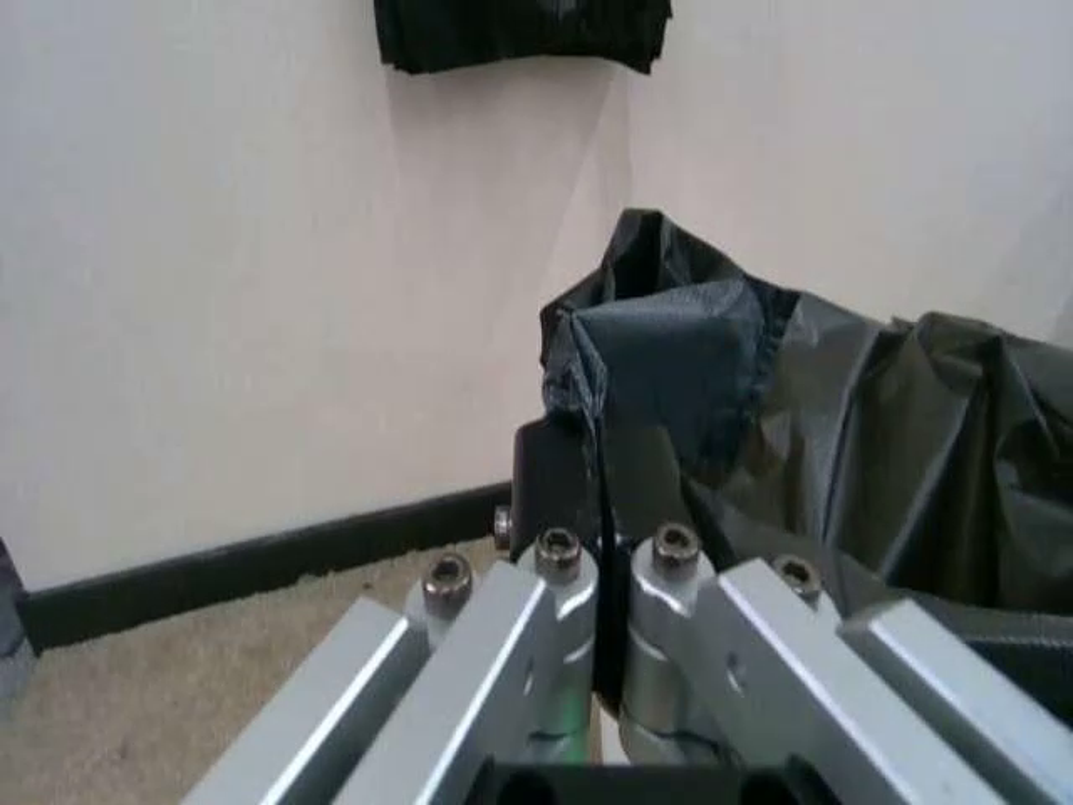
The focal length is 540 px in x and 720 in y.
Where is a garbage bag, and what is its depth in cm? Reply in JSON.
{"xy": [426, 34], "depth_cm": 45.6}
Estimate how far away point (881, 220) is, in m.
0.660
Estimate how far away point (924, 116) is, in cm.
62.7
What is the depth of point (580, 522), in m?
0.095
